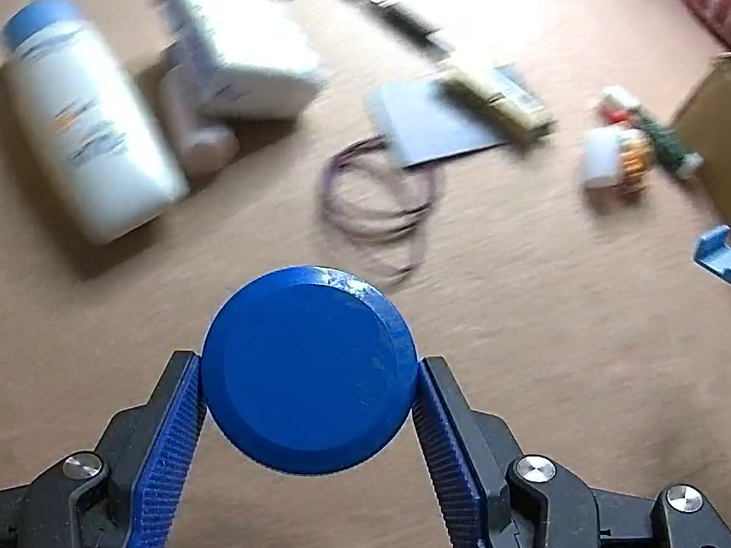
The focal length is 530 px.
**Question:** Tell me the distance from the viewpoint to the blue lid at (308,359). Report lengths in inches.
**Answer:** 4.5 inches

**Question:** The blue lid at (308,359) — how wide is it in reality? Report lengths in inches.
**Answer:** 1.9 inches

